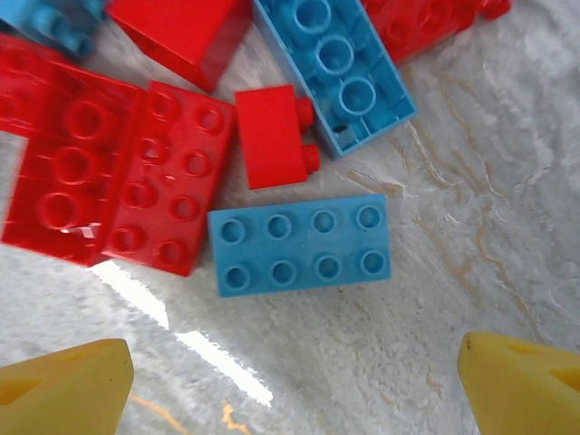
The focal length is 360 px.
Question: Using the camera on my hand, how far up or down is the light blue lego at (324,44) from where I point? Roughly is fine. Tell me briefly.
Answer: Estimate: 74 millimetres up.

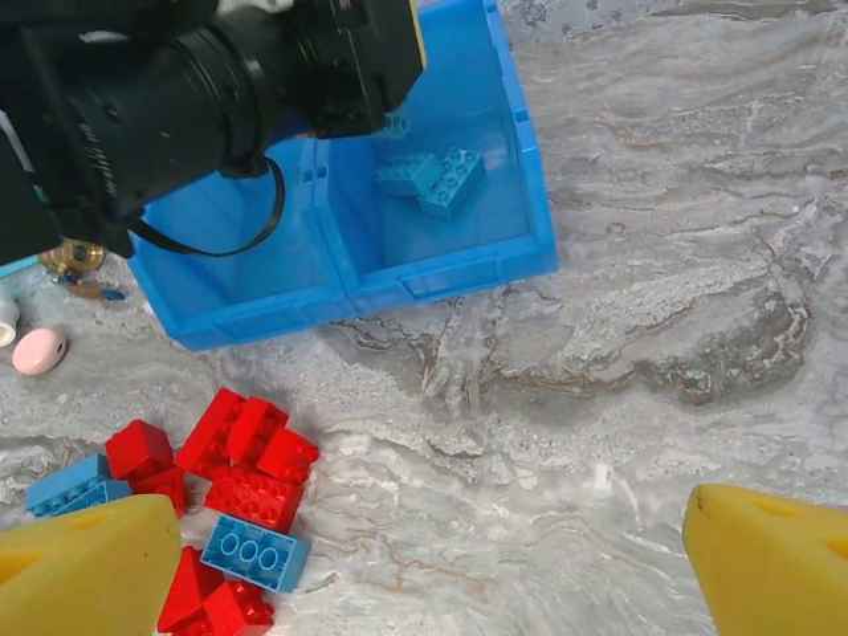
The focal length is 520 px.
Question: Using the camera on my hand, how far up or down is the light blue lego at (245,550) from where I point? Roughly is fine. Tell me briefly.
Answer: Estimate: 211 millimetres down.

